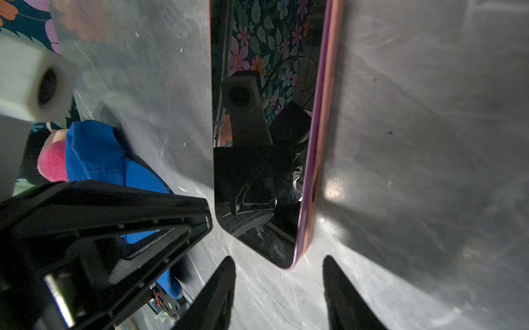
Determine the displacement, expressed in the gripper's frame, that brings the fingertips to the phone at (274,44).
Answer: Right 0.1 cm, up 9.4 cm and forward 4.2 cm.
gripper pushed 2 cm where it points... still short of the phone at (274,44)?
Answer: Yes.
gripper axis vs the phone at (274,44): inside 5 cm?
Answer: No.
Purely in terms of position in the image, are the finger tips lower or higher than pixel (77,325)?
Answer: Higher.
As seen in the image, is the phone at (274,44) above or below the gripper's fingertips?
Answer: Above.
